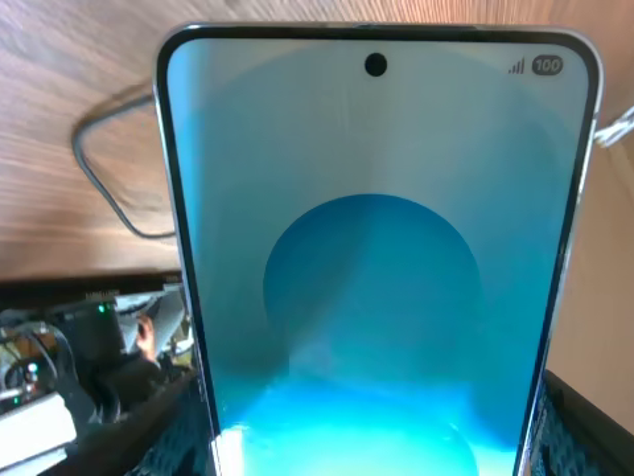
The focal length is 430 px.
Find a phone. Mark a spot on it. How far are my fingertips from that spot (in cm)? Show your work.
Where the fingertips would meet: pixel (370, 391), depth ≈ 9.5 cm
Phone: pixel (378, 144), depth ≈ 7.0 cm
Forward = object depth - fingertip depth = 7.0 - 9.5 = -2.5 cm
Right of the fingertips ≈ 0.2 cm
Down from the fingertips ≈ -4.9 cm
Straight-line distance = √(forward² + right² + down²) = √((-2.5)² + 0.2² + (-4.9)²) = 5.5 cm
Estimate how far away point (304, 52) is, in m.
0.07
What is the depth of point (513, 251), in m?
0.08
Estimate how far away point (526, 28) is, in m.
0.07
